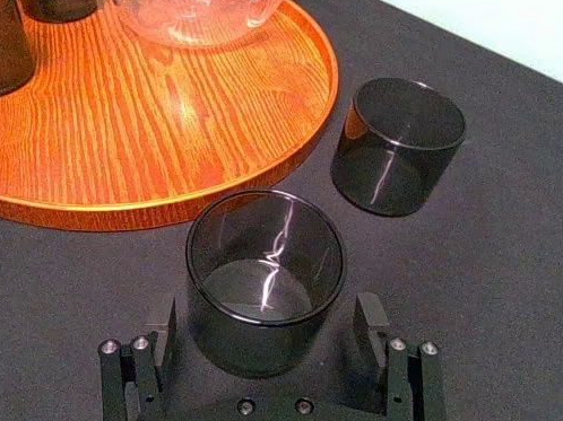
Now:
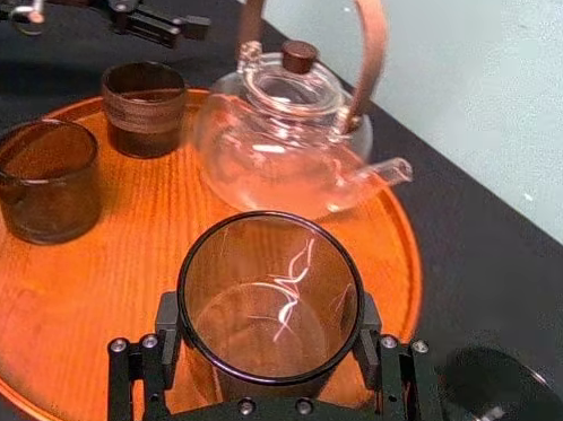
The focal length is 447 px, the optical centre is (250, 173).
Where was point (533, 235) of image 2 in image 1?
[433, 32]
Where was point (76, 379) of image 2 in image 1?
[48, 184]
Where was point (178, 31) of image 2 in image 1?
out of view
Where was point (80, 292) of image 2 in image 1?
[33, 127]
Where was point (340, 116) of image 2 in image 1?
out of view
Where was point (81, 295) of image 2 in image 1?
[35, 128]
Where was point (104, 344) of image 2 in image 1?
[66, 157]
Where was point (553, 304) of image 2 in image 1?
[452, 76]
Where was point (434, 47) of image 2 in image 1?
out of view
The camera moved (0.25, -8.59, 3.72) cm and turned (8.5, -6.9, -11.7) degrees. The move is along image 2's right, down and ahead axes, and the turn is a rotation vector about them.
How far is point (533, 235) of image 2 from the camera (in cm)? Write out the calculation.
Same point in image 1: (433, 32)
Lens distortion: small
With the camera's turn undone = (433, 32) rotated by (-8.5, 6.9, 11.7) degrees = (512, 142)
Parallax in y = 142 − 235 = -93 px
Pixels from centre = 142 − 173 = -31 px
Depth = (focal length × move down − pixels from centre × move ahead) / parallax = (447 × (-8.59) − (-31) × 3.72) / (-93) = (-3839.73 − (-115.32)) / (-93) = -3724.41 / (-93) = 40.0 cm
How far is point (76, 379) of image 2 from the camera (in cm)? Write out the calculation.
Same point in image 1: (48, 184)
Lens distortion: small
With the camera's turn undone = (48, 184) rotated by (-8.5, 6.9, 11.7) degrees = (103, 214)
Parallax in y = 214 − 379 = -165 px
Pixels from centre = 214 − 173 = 41 px
Depth = (focal length × move down − pixels from centre × move ahead) / parallax = (447 × (-8.59) − 41 × 3.72) / (-165) = (-3839.73 − 152.52) / (-165) = -3992.25 / (-165) = 24.2 cm
